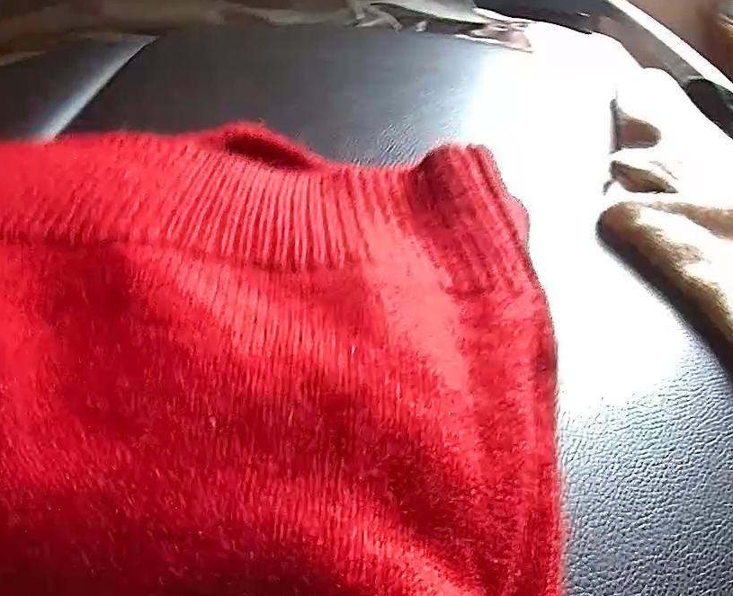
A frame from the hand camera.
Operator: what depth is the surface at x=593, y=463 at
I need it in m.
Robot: 0.151 m
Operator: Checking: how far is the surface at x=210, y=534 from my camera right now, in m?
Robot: 0.092 m
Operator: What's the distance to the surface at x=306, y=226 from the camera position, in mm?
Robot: 163 mm
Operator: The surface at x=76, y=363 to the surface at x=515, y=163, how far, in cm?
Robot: 23.2 cm
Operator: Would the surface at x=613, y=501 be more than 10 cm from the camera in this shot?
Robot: Yes
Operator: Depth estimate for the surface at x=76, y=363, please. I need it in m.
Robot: 0.112 m
